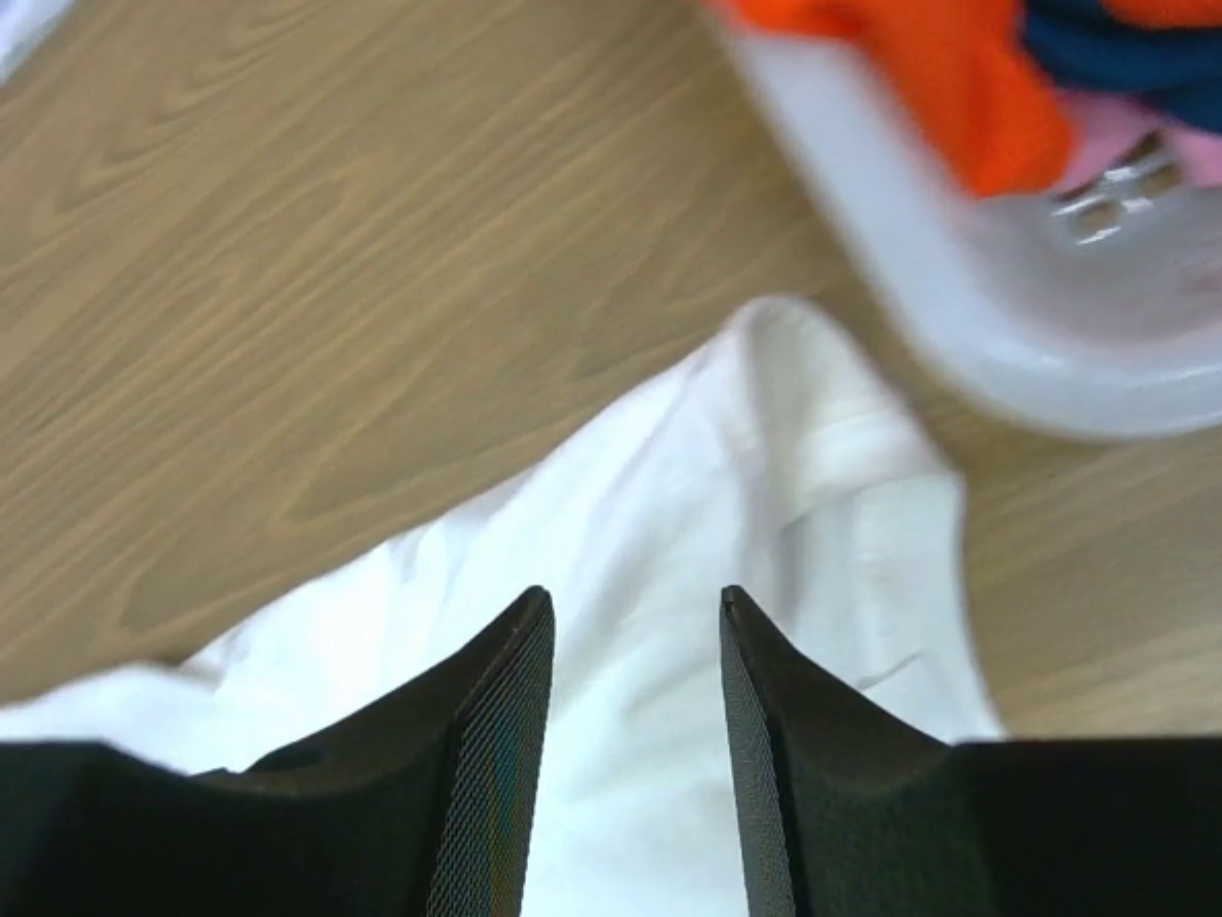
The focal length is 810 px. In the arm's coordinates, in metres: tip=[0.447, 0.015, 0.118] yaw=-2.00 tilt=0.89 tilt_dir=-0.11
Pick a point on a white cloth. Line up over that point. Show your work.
White cloth: pixel (767, 468)
Spot straight below the gripper: (751, 557)
Error right in the picture ≈ 0.005 m
Error up in the picture ≈ 0.025 m
Picture right, in the arm's axes = (cos(yaw), sin(yaw)) = (cos(-2.00), sin(-2.00)) = (-0.416, -0.909)
Picture up, in the arm's axes = (-sin(yaw), cos(yaw)) = (0.909, -0.416)
Move = error right × picture right + error up × picture up = 0.005 × (-0.416, -0.909) + 0.025 × (0.909, -0.416) = (0.021, -0.015) m
Goal = tip + move = (0.447, 0.015) + (0.021, -0.015) = (0.468, 0.000) m
Distance to move = √(0.021² + (-0.015)²) = 0.026 m
Lined up before moving (within 0.02 m)? 0.026 ≥ 0.02, so no
